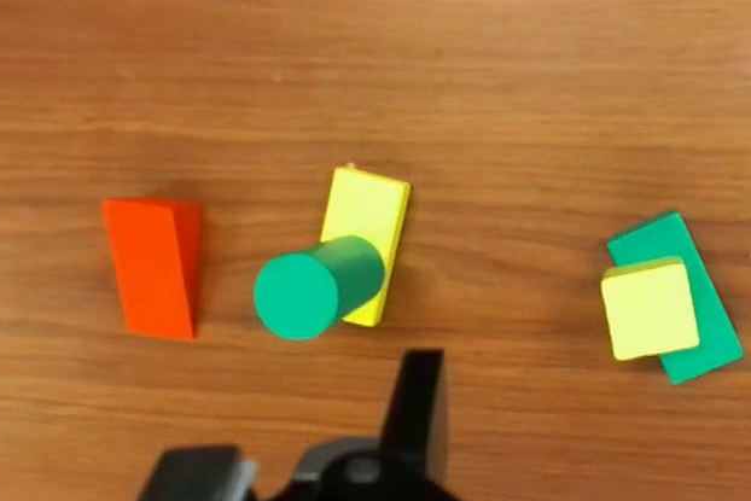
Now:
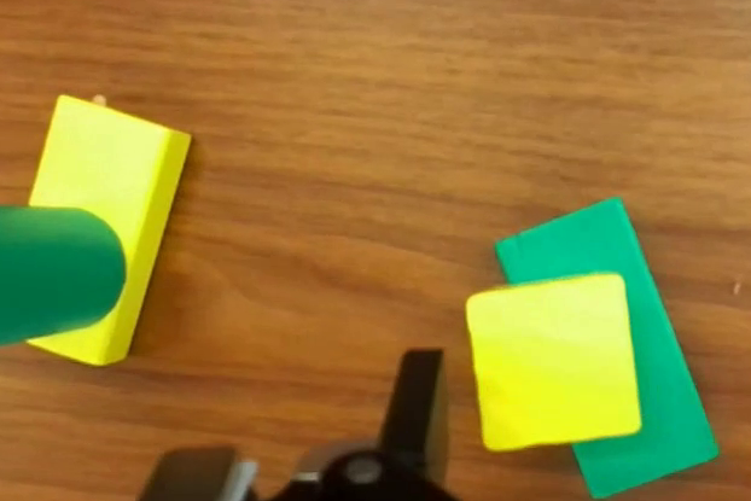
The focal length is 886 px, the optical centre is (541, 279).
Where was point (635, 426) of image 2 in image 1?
[695, 343]
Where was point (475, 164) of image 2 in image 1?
[586, 190]
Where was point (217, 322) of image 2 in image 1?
[434, 296]
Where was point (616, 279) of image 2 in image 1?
[680, 263]
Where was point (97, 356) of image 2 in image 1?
[370, 321]
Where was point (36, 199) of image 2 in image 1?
[326, 231]
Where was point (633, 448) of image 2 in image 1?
[693, 354]
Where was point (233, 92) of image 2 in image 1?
[434, 155]
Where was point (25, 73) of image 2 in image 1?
[303, 151]
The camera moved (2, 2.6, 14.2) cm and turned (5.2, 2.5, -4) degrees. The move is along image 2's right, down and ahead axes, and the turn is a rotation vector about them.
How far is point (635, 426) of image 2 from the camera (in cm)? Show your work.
Same point in image 1: (695, 343)
Lens distortion: small
With the camera's turn undone = (695, 343) rotated by (-5.2, -2.5, 4) degrees = (649, 433)
Disparity in x = 649 − 635 = 14 px
Pixels from centre = 649 − 541 = 108 px
Depth = (focal length × move right − pixels from centre × move ahead) / disparity = (886 × 2 − 108 × 14.2) / 14 = (1772 − 1533.6) / 14 = 238.4 / 14 = 17.0 cm
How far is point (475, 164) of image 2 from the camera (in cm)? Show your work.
Same point in image 1: (586, 190)
Lens distortion: small
With the camera's turn undone = (586, 190) rotated by (-5.2, -2.5, 4) degrees = (550, 273)
Disparity in y = 273 − 164 = 109 px
Pixels from centre = 273 − 279 = -6 px
Depth = (focal length × move down − pixels from centre × move ahead) / disparity = (886 × 2.6 − (-6) × 14.2) / 109 = (2303.6 − (-85.2)) / 109 = 2388.8 / 109 = 21.9 cm
